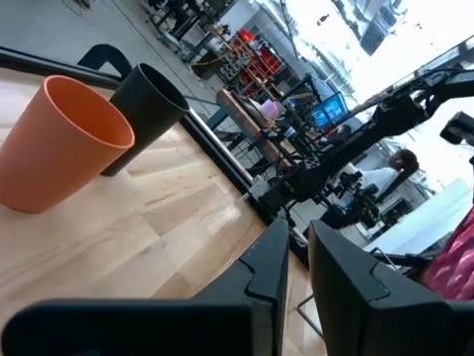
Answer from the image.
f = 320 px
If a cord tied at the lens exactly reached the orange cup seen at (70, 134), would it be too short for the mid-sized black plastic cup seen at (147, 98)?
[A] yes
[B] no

A

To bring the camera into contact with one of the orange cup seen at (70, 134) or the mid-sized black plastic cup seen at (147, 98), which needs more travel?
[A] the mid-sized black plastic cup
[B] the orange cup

A

